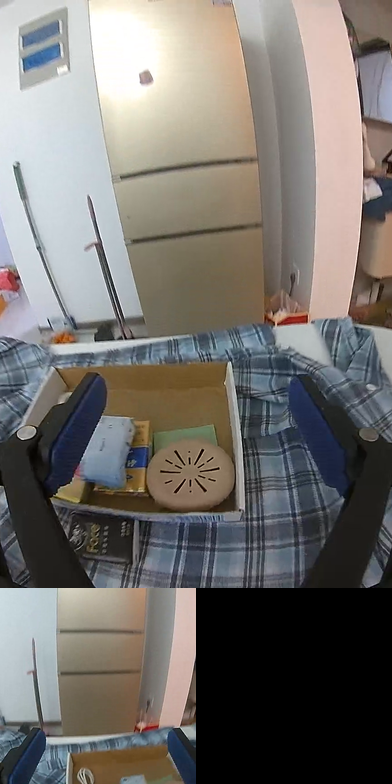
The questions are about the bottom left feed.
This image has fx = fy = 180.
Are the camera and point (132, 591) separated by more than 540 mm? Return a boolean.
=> true
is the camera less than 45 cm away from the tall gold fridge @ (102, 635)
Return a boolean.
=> false
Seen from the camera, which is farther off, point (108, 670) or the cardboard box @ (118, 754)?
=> point (108, 670)
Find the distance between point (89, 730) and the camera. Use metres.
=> about 1.229 m
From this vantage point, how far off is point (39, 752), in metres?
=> about 0.106 m
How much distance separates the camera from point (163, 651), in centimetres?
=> about 130.7 cm
